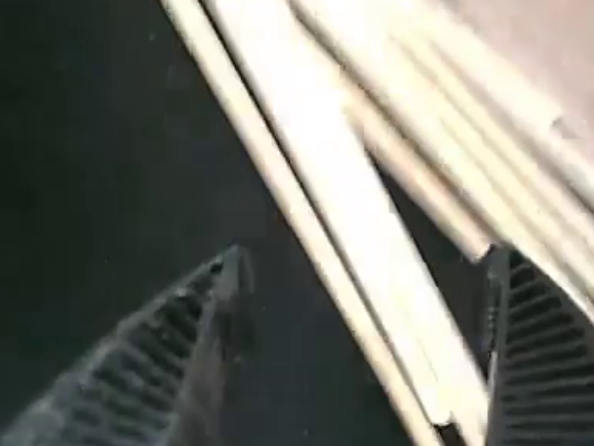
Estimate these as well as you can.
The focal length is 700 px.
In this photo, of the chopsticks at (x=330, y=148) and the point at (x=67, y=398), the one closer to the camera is the point at (x=67, y=398).
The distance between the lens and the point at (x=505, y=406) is 9.2 cm.
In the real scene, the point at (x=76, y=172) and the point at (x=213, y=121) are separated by 4.1 cm, point to point.
